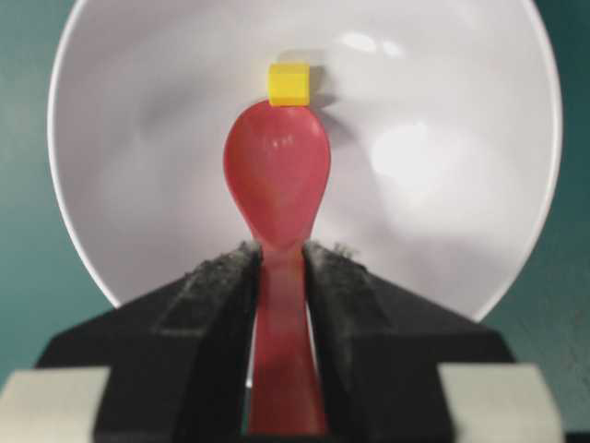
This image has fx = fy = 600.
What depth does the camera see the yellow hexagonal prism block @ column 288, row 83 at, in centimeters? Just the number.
19.8
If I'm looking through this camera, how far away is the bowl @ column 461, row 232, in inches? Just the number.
7.8
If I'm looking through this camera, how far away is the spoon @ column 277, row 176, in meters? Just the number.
0.186
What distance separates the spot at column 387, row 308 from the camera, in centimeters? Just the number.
9.6
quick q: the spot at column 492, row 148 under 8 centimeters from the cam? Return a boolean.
False
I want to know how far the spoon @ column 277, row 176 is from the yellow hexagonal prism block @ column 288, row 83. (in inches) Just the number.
1.3
